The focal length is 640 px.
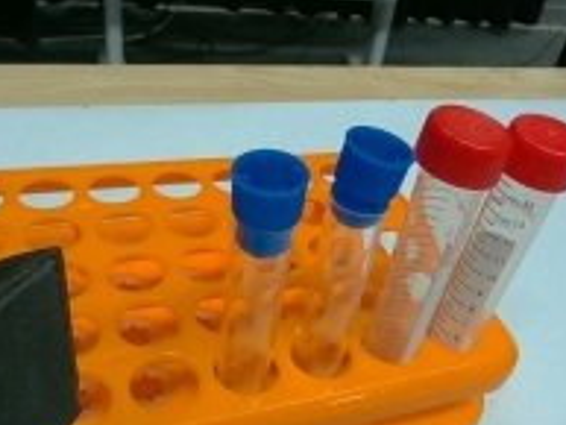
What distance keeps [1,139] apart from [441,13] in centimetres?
229.7

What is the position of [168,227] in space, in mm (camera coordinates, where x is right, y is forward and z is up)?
(-39, 223, -5)

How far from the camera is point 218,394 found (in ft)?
0.550

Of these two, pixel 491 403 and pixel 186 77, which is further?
pixel 186 77

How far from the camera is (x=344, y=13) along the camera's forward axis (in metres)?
2.304

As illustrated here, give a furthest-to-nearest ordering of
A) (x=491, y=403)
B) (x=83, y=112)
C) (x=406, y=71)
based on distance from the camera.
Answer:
(x=406, y=71), (x=83, y=112), (x=491, y=403)

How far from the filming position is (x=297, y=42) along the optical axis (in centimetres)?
211.6

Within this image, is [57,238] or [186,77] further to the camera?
[186,77]

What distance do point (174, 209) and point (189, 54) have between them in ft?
5.821

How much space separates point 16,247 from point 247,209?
10.6 cm

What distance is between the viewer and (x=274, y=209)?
12.9 cm

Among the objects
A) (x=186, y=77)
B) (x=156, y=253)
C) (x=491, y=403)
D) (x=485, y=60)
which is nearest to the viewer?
(x=156, y=253)

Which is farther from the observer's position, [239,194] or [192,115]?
[192,115]

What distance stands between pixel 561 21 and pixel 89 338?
286.2 cm

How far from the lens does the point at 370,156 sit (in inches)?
5.45

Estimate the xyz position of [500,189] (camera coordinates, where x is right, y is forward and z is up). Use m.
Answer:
(0.056, 0.161, 0.006)

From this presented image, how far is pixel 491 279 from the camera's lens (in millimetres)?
174

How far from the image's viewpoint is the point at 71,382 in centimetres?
8.4

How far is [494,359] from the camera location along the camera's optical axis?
0.192 m

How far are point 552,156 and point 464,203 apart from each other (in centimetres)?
2.5

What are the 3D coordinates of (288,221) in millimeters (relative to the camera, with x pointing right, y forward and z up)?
(1, 132, -2)

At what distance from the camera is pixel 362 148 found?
0.140 meters

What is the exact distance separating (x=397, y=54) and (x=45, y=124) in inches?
76.94
